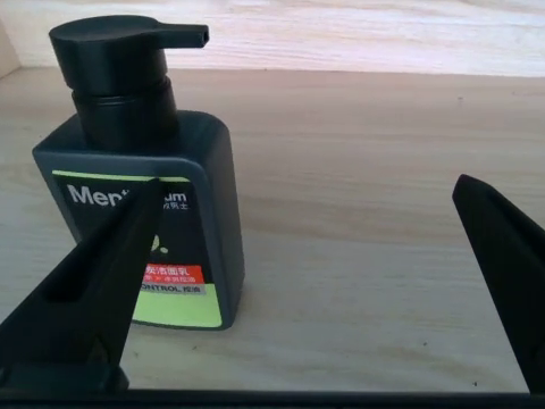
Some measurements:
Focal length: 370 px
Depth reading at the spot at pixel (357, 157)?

30.3 centimetres

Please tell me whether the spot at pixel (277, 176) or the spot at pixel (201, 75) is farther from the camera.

the spot at pixel (201, 75)

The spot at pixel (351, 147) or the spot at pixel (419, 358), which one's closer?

the spot at pixel (419, 358)

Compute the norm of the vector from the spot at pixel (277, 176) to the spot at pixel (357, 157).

7.1 centimetres

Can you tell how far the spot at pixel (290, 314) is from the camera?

19.2 centimetres

